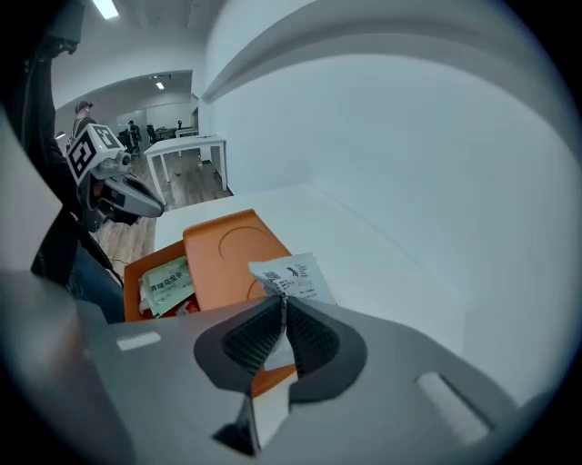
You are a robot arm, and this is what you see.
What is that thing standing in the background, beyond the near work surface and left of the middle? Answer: It is a white table with straight legs.
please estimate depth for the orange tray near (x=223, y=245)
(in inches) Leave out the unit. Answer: 8.0
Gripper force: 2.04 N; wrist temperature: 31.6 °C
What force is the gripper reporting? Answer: 2.04 N
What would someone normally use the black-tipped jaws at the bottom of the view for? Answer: They are used for gripping and picking up objects.
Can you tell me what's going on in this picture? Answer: A gripper is holding a white packet by an open orange box with more packets inside, in a white-walled room with people in the background.
